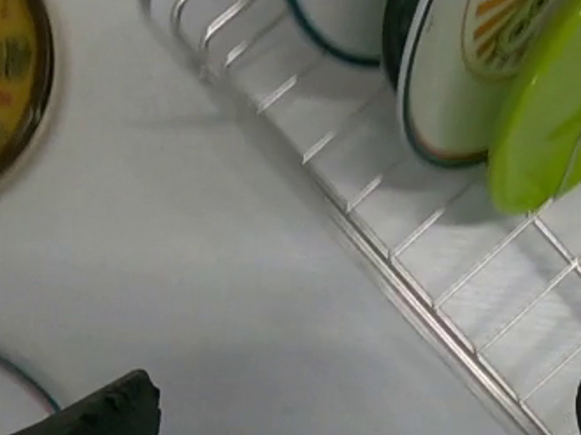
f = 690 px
Input: If I'm looking through this camera, how far away is the surface at column 495, row 190?
Output: 25cm
Input: What's the camera depth reading for the surface at column 50, row 234?
Output: 34cm
Input: Please verify whether the lens is less than 64cm from the surface at column 107, row 207.
Output: yep
Input: what depth is the surface at column 211, row 14 at
Output: 35cm
